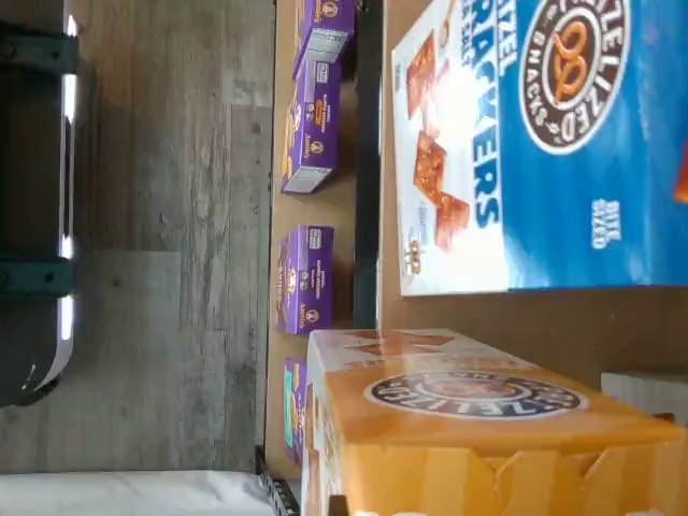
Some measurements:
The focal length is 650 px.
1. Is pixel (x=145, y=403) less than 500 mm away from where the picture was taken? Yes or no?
No
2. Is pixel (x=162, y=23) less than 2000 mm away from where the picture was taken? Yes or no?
Yes
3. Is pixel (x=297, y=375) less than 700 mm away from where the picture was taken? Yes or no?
No
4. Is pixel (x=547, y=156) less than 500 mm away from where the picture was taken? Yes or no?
Yes
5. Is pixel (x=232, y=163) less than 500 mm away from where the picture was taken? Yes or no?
No
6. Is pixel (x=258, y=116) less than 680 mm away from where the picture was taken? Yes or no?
No
